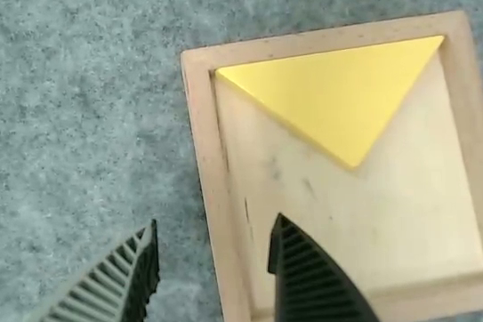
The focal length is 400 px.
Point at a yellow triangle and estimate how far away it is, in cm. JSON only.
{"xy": [334, 93], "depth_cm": 16.3}
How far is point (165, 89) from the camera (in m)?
0.171
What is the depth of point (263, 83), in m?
0.163
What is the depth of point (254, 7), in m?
0.176
